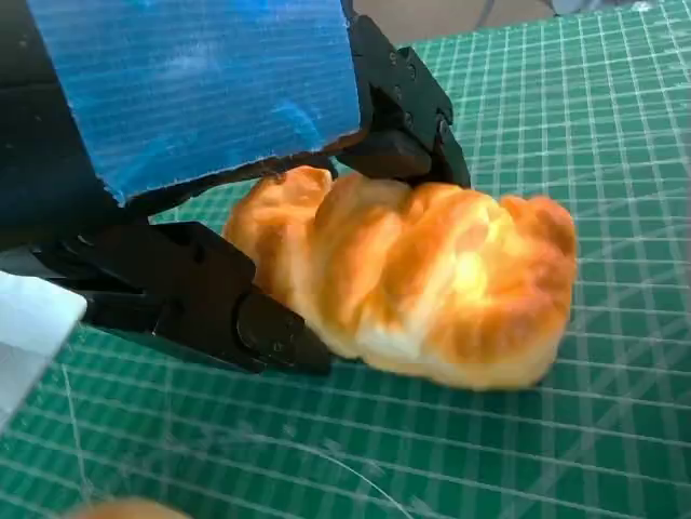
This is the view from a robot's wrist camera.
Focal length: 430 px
1. Identify whichever of pixel (570, 315) and pixel (626, 27) lies farther from the camera. Reply in plain English.
I think pixel (626, 27).
2. Identify whichever of pixel (348, 450) and pixel (577, 469) lies farther from the camera. Reply in plain English.
I think pixel (348, 450).
3. Identify whichever of pixel (669, 34) and pixel (577, 209) lies farther from the camera. Reply in plain English.
I think pixel (669, 34).
4. What's the length of the vector from pixel (626, 27) to pixel (577, 209)? Reply in plain English.
Looks like 13.4 centimetres.
5. What's the camera's distance to pixel (590, 377)? Reply in plain English.
It's about 12.0 centimetres away.
6. Could you work out the distance between pixel (348, 450) and pixel (669, 34)? Reply in plain English.
That's roughly 24.3 centimetres.
7. Tell me how far it is between pixel (590, 377) and pixel (570, 315). Reply in plain English.
My estimate is 2.1 centimetres.
